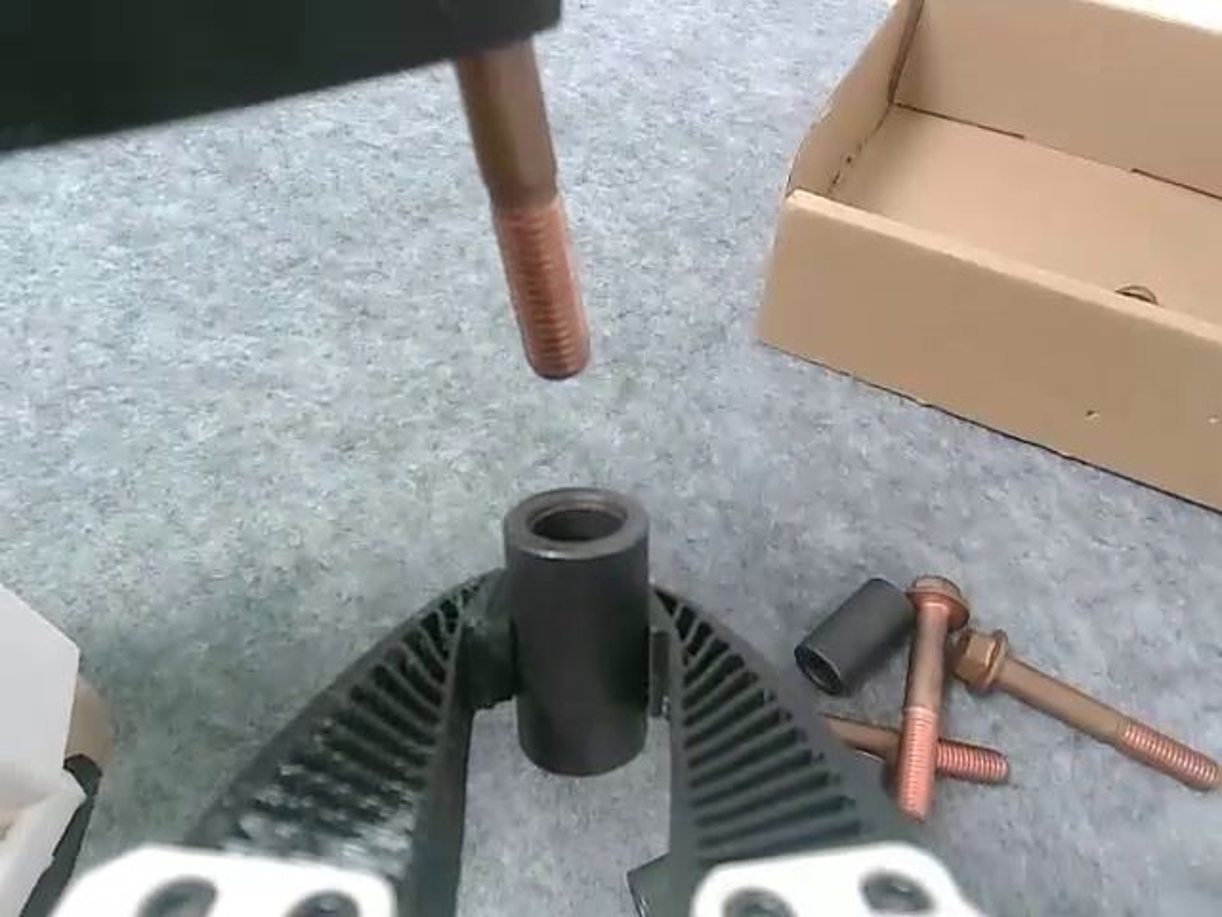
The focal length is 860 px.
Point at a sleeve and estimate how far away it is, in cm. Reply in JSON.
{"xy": [575, 633], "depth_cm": 11.4}
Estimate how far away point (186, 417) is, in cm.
30.0
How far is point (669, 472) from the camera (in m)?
0.296
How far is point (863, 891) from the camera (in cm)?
7.6
